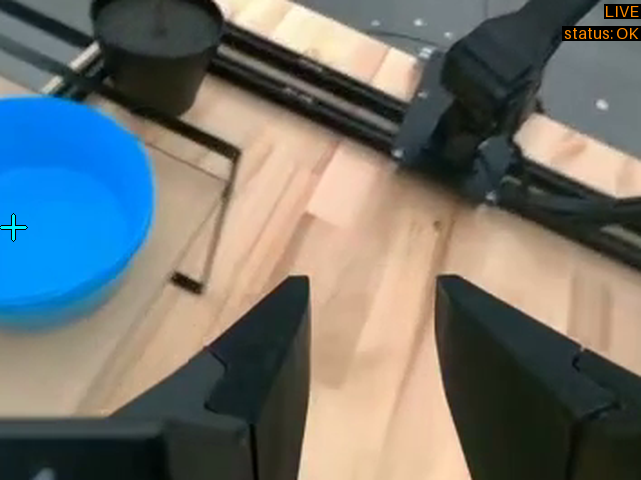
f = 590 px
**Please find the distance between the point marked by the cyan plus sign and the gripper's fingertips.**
26.6 centimetres

